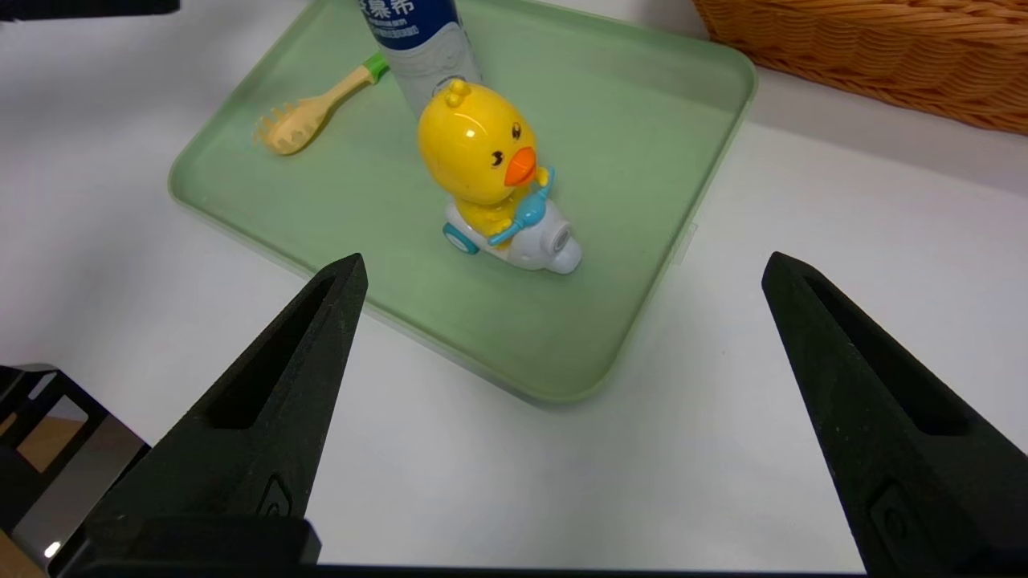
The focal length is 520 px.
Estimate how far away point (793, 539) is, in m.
0.243
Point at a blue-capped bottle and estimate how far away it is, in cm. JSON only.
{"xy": [415, 25], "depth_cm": 26.4}
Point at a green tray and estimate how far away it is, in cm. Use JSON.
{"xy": [630, 95], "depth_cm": 36.1}
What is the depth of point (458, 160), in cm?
23.7
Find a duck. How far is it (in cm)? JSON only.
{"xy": [476, 135], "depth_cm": 23.2}
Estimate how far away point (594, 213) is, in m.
0.330
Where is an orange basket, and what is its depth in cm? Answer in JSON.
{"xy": [929, 54], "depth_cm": 27.2}
